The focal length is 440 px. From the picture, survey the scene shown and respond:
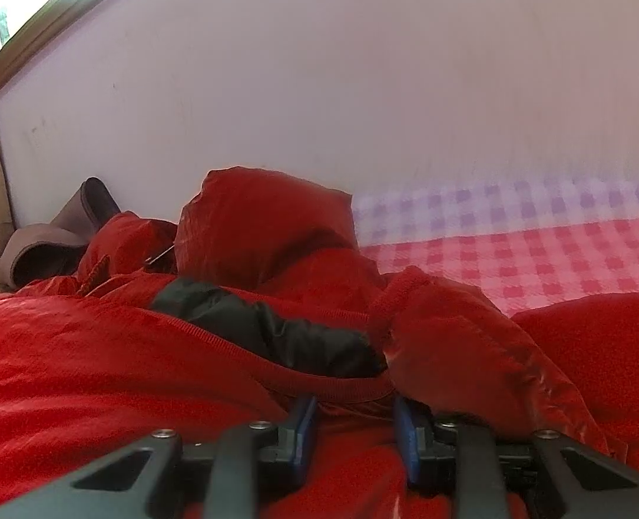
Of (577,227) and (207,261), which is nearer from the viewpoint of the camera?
(207,261)

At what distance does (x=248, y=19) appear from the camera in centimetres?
36.7

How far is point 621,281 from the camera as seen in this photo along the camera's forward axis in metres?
0.223

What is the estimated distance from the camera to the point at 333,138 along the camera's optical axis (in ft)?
1.262

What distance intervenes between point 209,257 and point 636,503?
20.6 centimetres

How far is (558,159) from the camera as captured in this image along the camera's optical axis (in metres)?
0.307

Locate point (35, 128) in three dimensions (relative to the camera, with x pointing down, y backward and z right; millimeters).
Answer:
(-218, -566, -449)

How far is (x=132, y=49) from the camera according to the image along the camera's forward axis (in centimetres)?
43.3

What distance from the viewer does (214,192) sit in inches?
9.24

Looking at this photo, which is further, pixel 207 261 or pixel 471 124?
pixel 471 124

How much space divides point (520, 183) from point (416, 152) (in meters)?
0.090

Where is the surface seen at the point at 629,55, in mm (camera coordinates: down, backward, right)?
(-167, -247, 226)

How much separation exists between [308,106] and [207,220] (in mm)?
200

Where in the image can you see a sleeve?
[481, 356]

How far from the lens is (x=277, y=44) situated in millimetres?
367

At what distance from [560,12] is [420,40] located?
4.50 inches

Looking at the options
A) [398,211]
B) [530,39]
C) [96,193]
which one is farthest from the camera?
[96,193]

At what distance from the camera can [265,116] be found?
15.94 inches
